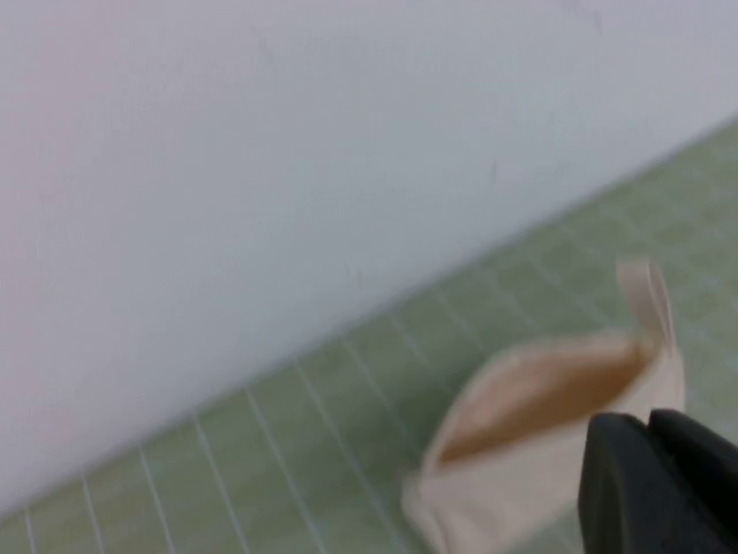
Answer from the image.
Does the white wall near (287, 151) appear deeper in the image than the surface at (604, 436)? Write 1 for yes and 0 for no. 1
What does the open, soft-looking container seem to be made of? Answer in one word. Fabric
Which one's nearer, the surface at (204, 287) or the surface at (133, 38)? the surface at (133, 38)
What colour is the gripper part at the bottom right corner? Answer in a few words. Black or dark grey
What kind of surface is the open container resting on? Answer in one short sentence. It is resting on a flat green surface marked with a grid of pale lines.
